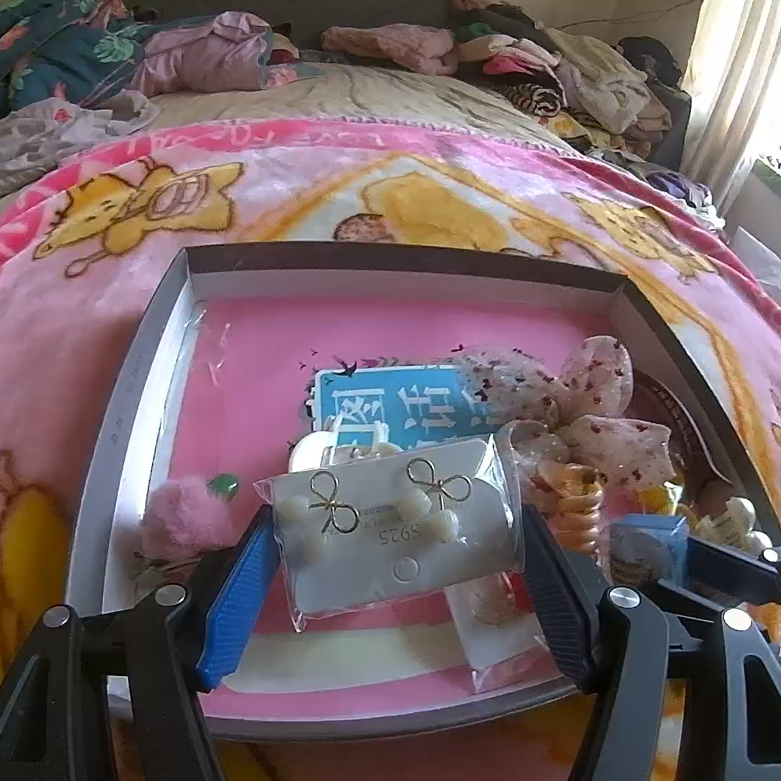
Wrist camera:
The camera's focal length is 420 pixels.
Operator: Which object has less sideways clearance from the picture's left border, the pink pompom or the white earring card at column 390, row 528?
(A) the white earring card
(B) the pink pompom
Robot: B
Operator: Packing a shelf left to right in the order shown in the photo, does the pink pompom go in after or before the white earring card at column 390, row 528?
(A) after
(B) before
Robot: B
